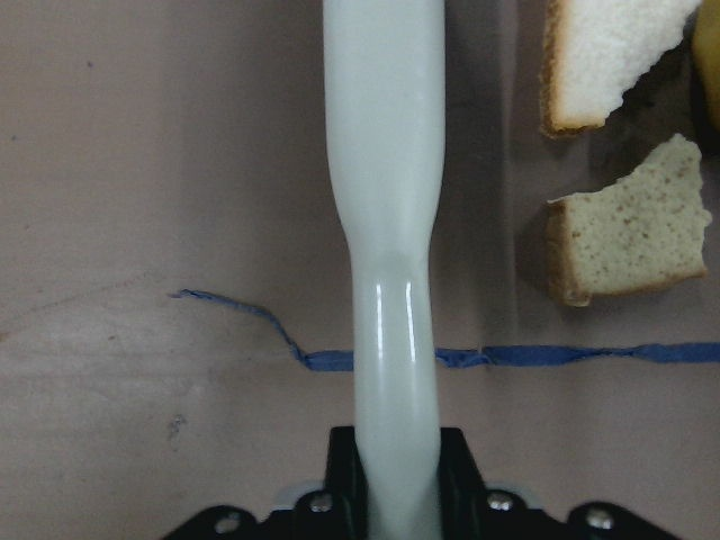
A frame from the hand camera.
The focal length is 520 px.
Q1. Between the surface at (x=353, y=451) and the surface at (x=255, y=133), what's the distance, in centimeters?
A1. 16.1 centimeters

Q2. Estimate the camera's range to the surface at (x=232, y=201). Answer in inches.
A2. 9.6 inches

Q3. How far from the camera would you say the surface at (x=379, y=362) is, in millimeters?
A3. 138 millimeters

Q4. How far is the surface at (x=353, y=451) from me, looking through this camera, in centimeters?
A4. 14.0 centimeters

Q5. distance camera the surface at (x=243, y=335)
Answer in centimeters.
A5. 24.7 centimeters

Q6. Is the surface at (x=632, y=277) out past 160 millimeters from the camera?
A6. Yes

